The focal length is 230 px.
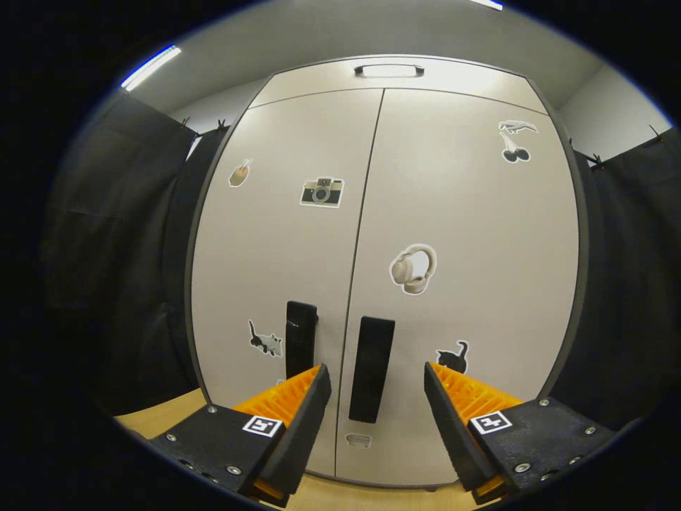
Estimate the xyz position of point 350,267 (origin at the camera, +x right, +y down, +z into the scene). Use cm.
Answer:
(1.0, 1.4, 23.3)

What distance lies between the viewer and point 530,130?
18.8 cm

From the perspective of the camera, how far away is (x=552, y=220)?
0.173 m

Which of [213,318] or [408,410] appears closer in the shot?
[408,410]

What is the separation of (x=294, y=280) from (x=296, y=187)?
0.125m

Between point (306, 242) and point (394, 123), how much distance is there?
206 mm

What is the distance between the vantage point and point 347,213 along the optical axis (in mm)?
242

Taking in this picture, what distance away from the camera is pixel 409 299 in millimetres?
212

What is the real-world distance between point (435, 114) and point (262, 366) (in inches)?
17.30

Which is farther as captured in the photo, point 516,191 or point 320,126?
point 320,126

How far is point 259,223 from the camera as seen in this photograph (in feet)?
0.886

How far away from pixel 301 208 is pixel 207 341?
0.257 meters

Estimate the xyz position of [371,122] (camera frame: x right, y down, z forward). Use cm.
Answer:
(3.4, -20.1, 25.3)

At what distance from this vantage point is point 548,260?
0.171 m

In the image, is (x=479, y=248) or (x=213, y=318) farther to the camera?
(x=213, y=318)

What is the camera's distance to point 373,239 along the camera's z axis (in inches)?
9.06

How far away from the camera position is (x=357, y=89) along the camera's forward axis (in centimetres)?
27.6
